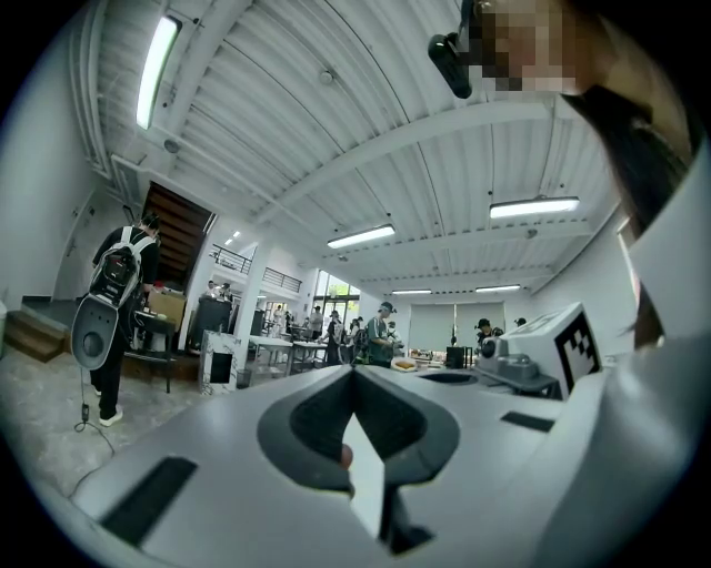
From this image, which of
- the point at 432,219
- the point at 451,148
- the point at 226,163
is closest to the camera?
the point at 451,148

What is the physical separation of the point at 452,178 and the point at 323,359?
4.02 m

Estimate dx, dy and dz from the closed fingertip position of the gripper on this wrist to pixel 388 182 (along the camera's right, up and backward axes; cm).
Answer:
(42.9, 125.6, -166.5)

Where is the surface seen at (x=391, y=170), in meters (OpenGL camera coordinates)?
(0.443, 1.254, -1.605)

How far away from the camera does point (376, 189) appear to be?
1.91m

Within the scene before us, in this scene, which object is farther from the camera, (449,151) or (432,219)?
(432,219)

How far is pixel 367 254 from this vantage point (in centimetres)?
348.7

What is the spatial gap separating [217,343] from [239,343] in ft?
1.00

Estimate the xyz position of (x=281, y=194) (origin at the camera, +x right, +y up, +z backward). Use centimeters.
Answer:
(-99.9, 128.4, -213.2)

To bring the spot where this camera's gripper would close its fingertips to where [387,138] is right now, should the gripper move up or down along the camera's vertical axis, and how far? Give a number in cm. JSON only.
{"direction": "up", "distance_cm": 135.8}

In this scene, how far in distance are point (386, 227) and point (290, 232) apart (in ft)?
6.42

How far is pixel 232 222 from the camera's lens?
243.4cm

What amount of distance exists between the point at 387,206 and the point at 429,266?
2.16m

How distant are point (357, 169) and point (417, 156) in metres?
0.66

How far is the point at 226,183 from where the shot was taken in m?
1.88

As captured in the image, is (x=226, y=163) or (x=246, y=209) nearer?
(x=226, y=163)

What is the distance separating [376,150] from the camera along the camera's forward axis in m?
1.27

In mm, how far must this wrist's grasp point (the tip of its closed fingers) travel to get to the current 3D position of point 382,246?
3282

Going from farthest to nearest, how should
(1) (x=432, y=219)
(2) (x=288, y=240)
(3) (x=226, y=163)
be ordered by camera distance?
1. (2) (x=288, y=240)
2. (1) (x=432, y=219)
3. (3) (x=226, y=163)

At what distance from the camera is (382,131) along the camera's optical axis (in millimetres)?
1201

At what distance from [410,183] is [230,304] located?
3.28 metres

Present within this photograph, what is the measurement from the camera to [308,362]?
11.494 feet

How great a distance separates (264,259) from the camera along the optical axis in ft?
9.30

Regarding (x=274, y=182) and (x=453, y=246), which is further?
(x=453, y=246)

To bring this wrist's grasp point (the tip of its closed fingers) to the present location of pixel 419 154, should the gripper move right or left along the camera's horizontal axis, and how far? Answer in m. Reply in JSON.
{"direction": "right", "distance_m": 0.669}

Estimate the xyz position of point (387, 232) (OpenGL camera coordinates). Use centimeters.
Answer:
(49.3, 71.2, -221.9)

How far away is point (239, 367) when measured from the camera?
2174 millimetres
